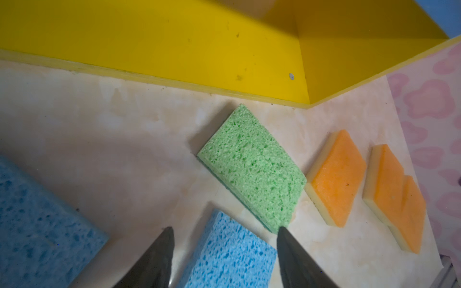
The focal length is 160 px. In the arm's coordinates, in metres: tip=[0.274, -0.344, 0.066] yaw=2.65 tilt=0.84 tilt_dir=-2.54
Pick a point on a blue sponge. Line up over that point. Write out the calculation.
Blue sponge: at (233, 260)
Going straight down, the gripper lands at: (193, 220)
Gap right in the picture ≈ 0.032 m
Gap up in the picture ≈ -0.030 m
Picture right, in the arm's axes = (cos(yaw), sin(yaw)) = (cos(2.65), sin(2.65)) = (-0.882, 0.472)
Picture up, in the arm's axes = (-sin(yaw), cos(yaw)) = (-0.472, -0.882)
Move = gap right · picture right + gap up · picture up = 0.032 · (-0.882, 0.472) + (-0.030) · (-0.472, -0.882) = (-0.014, 0.042) m
New position = tip + move = (0.274, -0.344) + (-0.014, 0.042) = (0.260, -0.302) m
Length of the move = √((-0.014)² + 0.042²) = 0.044 m
Already lined up (within 0.02 m)? 0.044 ≥ 0.02, so no
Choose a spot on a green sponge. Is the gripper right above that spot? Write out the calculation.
Green sponge: at (242, 154)
Going straight down, the gripper lands at: (193, 220)
Gap right in the picture ≈ 0.038 m
Gap up in the picture ≈ 0.056 m
Picture right, in the arm's axes = (cos(yaw), sin(yaw)) = (cos(2.65), sin(2.65)) = (-0.882, 0.472)
Picture up, in the arm's axes = (-sin(yaw), cos(yaw)) = (-0.472, -0.882)
Move = gap right · picture right + gap up · picture up = 0.038 · (-0.882, 0.472) + 0.056 · (-0.472, -0.882) = (-0.060, -0.031) m
New position = tip + move = (0.274, -0.344) + (-0.060, -0.031) = (0.214, -0.375) m
Length of the move = √((-0.060)² + (-0.031)²) = 0.068 m
Lined up (within 0.02 m)? 0.068 ≥ 0.02, so no
